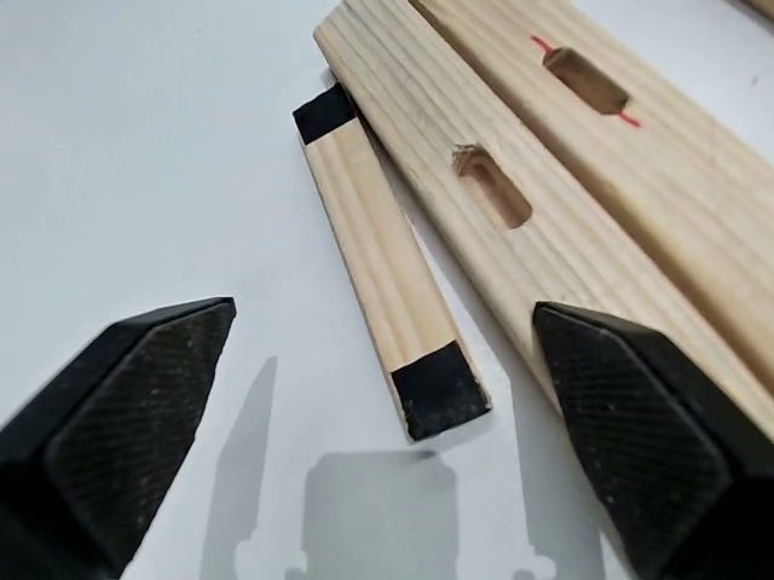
| the short black-tipped crossbar width, estimated | 2.6 cm |
| the short black-tipped crossbar z distance from camera | 12.3 cm |
